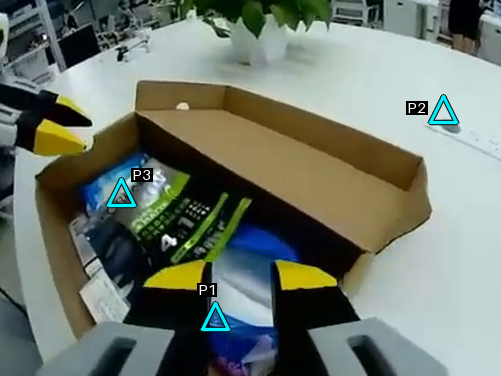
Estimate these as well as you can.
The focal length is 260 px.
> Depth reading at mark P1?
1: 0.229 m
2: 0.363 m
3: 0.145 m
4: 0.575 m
3
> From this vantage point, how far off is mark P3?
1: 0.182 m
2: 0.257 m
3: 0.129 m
2
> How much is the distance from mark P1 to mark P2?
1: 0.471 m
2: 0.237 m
1
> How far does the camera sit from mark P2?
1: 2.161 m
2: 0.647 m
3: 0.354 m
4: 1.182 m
3
